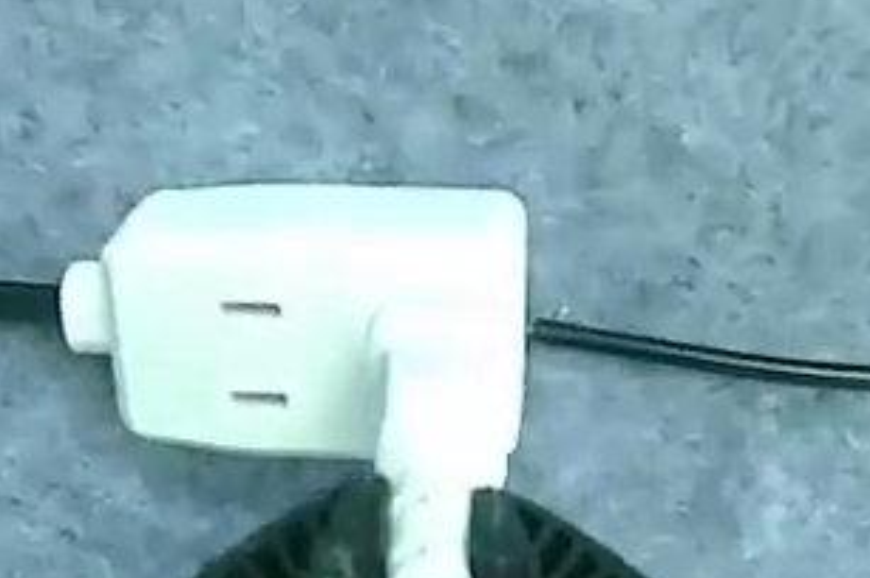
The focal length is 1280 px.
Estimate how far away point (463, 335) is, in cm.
14.0
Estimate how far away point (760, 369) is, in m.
0.168
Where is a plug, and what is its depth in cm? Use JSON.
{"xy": [440, 423], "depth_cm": 13.2}
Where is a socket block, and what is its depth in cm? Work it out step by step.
Position in the image: (290, 310)
Edges: (293, 185), (293, 454)
Apparent size = 454 - 185 = 269 px
Physical size ≈ 3.2 cm
Distance from the camera = focal length × physical size / apparent size = 1280 × 3.2 / 269 = 15.2 cm
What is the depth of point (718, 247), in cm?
16.3
